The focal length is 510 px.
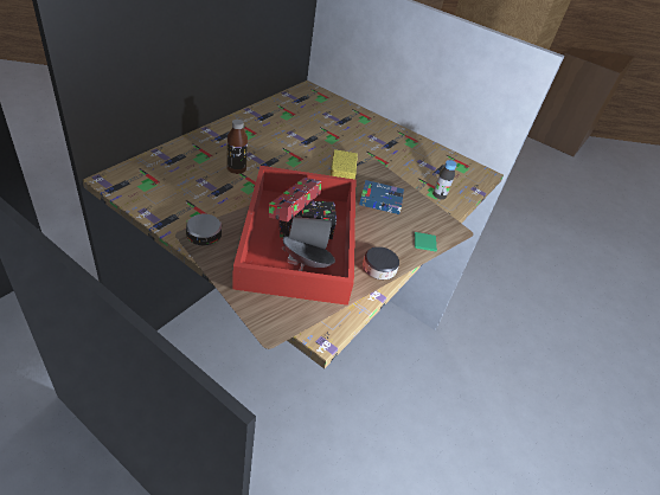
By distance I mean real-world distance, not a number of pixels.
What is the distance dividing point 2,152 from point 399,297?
1.601m

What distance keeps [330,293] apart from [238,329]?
101.8 centimetres

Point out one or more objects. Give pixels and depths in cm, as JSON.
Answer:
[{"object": "sponge", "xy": [344, 165], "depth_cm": 147.9}, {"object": "box", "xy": [294, 199], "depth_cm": 119.4}, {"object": "bowl", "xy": [308, 252], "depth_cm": 122.3}]

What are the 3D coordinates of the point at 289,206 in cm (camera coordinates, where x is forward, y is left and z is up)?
(115.8, 9.2, 9.4)

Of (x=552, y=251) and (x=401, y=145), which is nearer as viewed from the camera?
(x=401, y=145)

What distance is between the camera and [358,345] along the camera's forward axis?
2.071 metres

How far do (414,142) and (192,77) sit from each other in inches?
29.13

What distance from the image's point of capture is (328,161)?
1545mm

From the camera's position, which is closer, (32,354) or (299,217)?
(299,217)

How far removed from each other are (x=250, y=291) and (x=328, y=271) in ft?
0.638

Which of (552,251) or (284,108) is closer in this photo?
(284,108)

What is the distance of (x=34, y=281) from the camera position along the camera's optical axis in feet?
3.823

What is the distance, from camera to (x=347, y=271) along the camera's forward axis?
3.700 feet

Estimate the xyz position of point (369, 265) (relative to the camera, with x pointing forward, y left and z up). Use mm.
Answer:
(1199, -92, -43)

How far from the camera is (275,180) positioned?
136.7 cm

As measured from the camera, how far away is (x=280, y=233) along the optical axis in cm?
125.4

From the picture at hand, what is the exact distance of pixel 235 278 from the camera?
110.0 cm

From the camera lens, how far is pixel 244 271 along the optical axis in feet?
3.555
